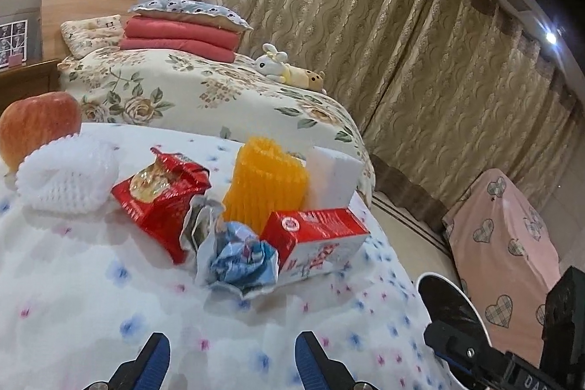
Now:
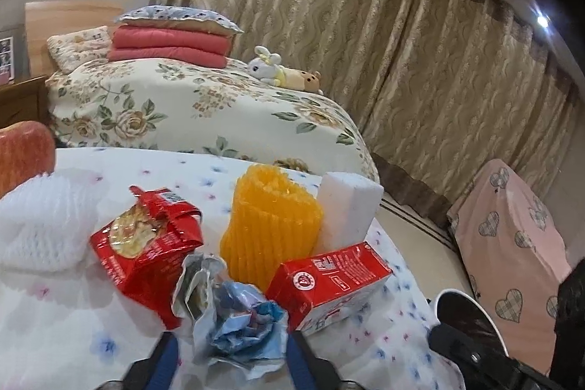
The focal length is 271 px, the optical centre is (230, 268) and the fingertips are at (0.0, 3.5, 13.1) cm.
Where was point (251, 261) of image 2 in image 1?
[248, 212]
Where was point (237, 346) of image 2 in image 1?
[233, 271]
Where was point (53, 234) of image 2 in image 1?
[82, 180]
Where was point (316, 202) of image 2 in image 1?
[304, 167]
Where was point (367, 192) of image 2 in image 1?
[347, 163]
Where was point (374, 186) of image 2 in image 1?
[354, 161]
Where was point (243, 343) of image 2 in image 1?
[238, 269]
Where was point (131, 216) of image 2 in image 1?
[149, 172]
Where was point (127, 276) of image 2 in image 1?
[144, 213]
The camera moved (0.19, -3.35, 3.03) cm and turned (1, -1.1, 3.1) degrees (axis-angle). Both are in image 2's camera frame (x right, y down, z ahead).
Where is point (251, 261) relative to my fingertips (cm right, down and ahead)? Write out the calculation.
Match in image 1: (248, 212)
Lens distortion: small
Corrected for the turn = (248, 212) rotated by (-1, 1.1, -3.1) degrees = (250, 216)
Disparity in y = 216 − 261 = -45 px
Pixels from centre = 216 − 268 = -52 px
Depth = (focal length × move down − pixels from centre × move ahead) ÷ disparity = (271 × (-3.35) − (-52) × 3.03) ÷ (-45) = (-907.85 − (-157.56)) ÷ (-45) = -750.29 ÷ (-45) = 16.7 cm
Right of the camera = (x − centre x) × depth ÷ focal length = (251 − 230) × 16.7 ÷ 271 = 1.3 cm
Down from the camera = (y − centre y) × depth ÷ focal length = (261 − 268) × 16.7 ÷ 271 = -0.4 cm
Offset = (right, down, depth) − fingertips = (1.3, -0.4, 16.7) − (0.0, 3.5, 13.1) = (1.3, -3.9, 3.6) cm
Would closing now pinch that exact spot? no
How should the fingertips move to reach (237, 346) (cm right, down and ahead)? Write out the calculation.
Match in image 1: (233, 271)
Lens distortion: small
Corrected for the turn = (233, 271) rotated by (-1, 1.1, -3.1) degrees = (238, 275)
Disparity in y = 275 − 346 = -71 px
Pixels from centre = 275 − 268 = 7 px
Depth = (focal length × move down − pixels from centre × move ahead) ÷ disparity = (271 × (-3.35) − 7 × 3.03) ÷ (-71) = (-907.85 − 21.21) ÷ (-71) = -929.06 ÷ (-71) = 13.1 cm
Right of the camera = (x − centre x) × depth ÷ focal length = (237 − 230) × 13.1 ÷ 271 = 0.3 cm
Down from the camera = (y − centre y) × depth ÷ focal length = (346 − 268) × 13.1 ÷ 271 = 3.8 cm
Offset = (right, down, depth) − fingertips = (0.3, 3.8, 13.1) − (0.0, 3.5, 13.1) = (0.3, 0.3, 0.0) cm
Would closing now pinch that exact spot? yes
